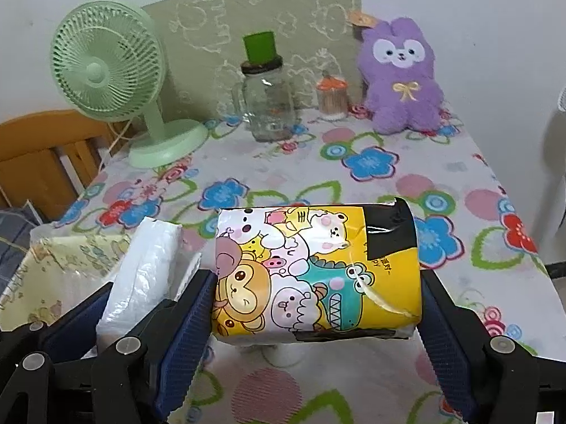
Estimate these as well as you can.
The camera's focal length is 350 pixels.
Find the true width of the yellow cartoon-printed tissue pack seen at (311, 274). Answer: 2.7 inches.
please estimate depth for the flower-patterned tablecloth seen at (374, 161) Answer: 20.4 inches.
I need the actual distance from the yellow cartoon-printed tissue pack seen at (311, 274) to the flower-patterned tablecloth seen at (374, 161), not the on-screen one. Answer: 16.6 inches.
